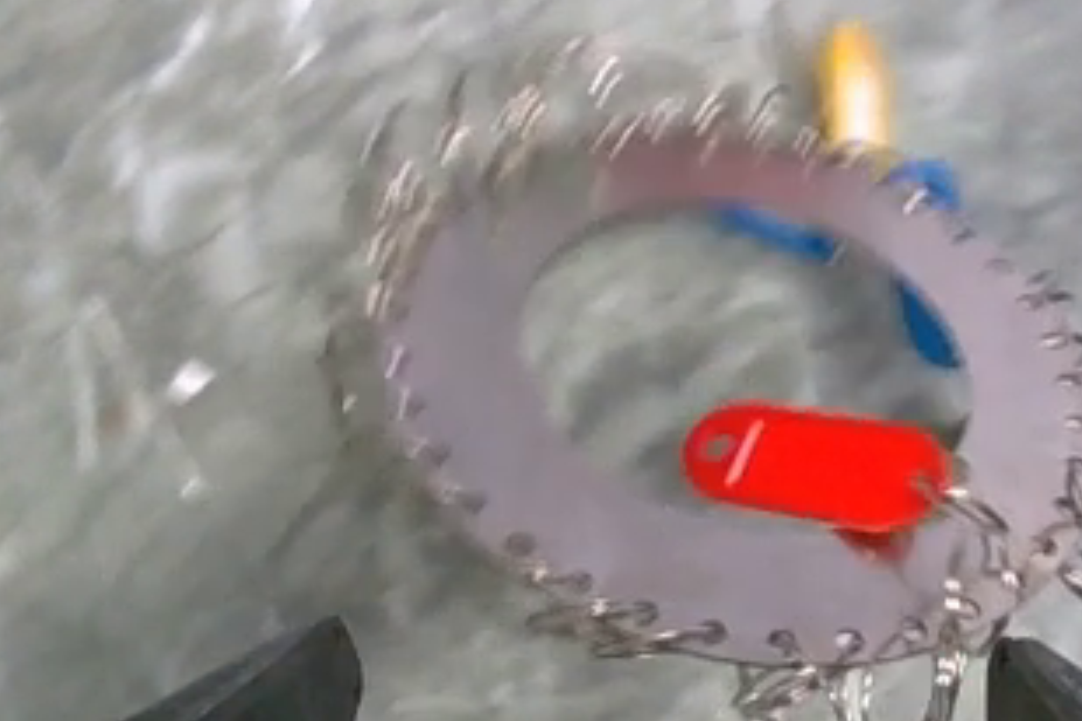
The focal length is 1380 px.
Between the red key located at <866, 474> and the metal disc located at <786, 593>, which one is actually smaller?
red key
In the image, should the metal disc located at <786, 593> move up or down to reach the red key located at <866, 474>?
up
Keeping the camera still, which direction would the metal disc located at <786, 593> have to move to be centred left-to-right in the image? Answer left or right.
left
